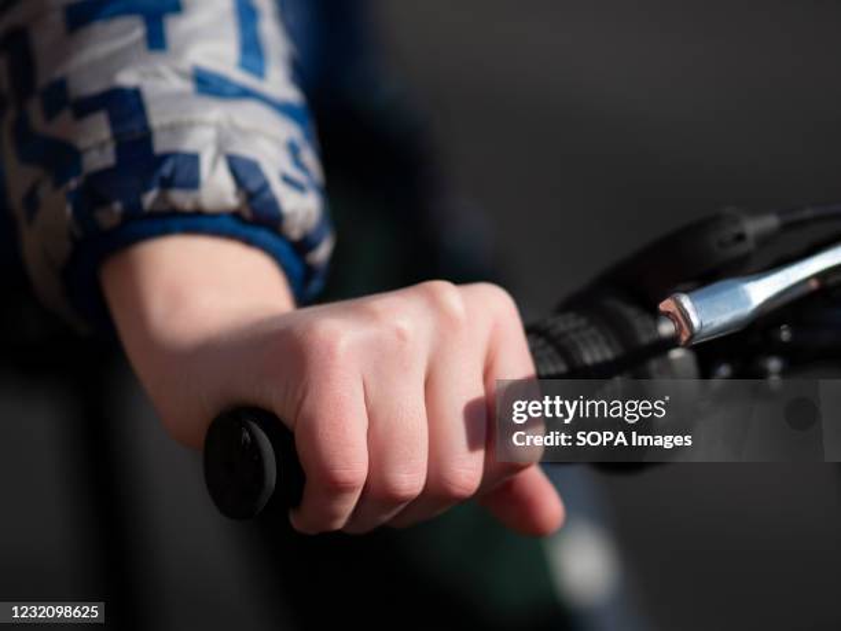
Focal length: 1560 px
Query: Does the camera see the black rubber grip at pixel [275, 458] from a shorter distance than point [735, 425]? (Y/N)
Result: Y
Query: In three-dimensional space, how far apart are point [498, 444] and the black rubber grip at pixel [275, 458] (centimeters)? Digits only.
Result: 6.2
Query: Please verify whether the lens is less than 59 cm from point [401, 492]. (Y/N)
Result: Y
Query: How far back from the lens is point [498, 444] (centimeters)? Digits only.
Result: 41.1
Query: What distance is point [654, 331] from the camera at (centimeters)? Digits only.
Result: 43.8
